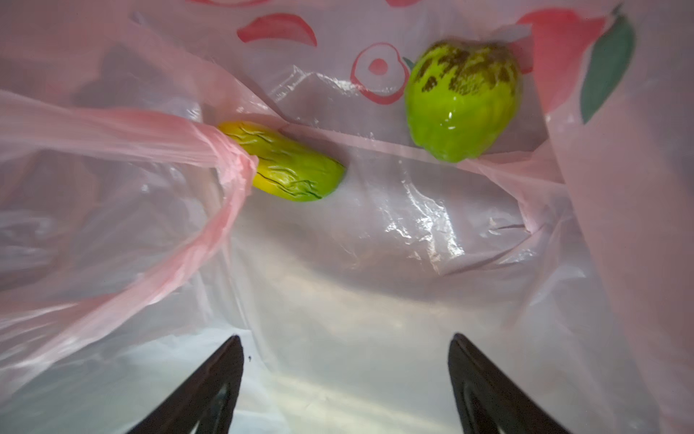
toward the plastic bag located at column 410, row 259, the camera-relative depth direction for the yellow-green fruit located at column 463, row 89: farther
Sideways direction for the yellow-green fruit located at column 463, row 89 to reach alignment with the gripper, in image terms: left.
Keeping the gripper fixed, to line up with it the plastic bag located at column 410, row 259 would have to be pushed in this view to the left.
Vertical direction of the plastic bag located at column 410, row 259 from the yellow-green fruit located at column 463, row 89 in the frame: down
